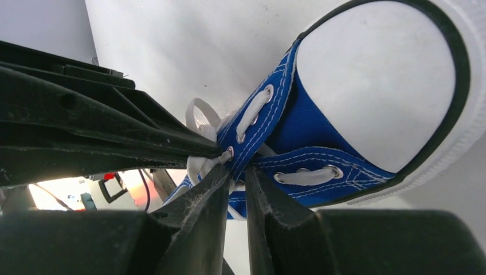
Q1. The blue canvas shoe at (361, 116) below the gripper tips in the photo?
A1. No.

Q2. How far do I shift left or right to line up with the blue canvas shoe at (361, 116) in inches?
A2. Right by 2.0 inches.

